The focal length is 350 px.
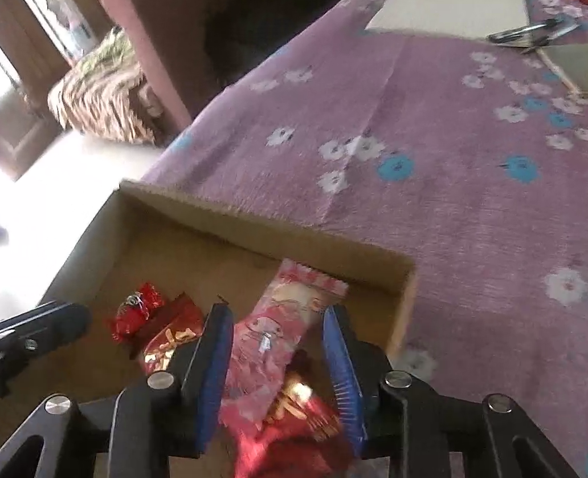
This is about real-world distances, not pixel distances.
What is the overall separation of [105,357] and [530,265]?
261mm

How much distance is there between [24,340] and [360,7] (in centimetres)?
48.0

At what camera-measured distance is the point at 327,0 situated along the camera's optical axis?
1.161 metres

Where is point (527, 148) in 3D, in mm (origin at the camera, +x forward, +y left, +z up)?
(203, -167, 62)

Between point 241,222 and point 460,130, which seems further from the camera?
point 460,130

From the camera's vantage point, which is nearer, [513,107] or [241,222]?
[241,222]

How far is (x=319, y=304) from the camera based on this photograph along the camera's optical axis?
176 millimetres

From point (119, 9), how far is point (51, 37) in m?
2.006

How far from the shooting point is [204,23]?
1.090 metres

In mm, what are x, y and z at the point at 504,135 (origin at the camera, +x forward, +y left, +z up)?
(214, -154, 73)

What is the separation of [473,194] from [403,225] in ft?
0.168

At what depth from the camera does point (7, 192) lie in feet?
6.804

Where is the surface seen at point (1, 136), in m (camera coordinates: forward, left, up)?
(1.975, 2.306, 0.793)

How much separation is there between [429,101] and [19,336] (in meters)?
0.310

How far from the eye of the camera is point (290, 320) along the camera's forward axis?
169mm

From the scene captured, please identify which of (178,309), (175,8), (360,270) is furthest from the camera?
(175,8)

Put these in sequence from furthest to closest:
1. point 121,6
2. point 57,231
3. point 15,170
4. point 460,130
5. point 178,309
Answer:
point 15,170 → point 57,231 → point 121,6 → point 460,130 → point 178,309

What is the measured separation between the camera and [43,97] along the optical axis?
2.157m

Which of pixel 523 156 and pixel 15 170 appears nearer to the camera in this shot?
pixel 523 156

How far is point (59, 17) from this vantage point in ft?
6.504

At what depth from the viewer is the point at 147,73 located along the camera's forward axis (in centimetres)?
116.2

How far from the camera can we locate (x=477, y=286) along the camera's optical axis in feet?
0.552

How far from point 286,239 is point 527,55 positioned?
1.020 ft
